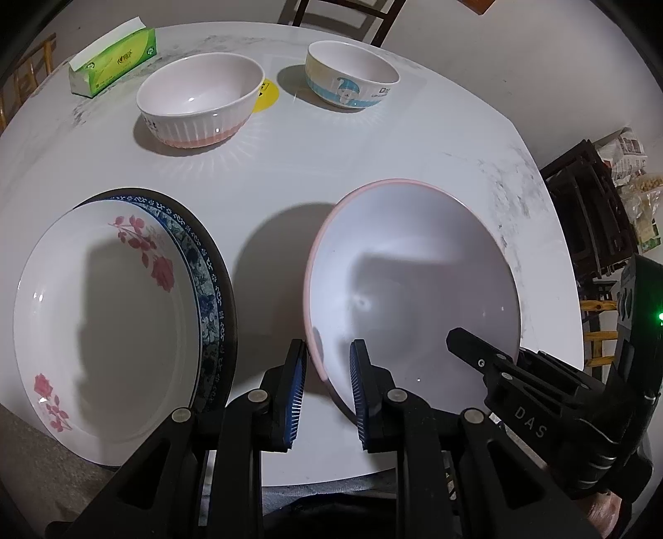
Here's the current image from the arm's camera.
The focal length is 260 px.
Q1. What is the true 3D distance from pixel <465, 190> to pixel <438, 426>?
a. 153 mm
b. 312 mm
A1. b

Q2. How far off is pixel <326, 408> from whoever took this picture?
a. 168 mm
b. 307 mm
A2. a

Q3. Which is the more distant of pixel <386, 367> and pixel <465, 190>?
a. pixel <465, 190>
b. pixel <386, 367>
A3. a

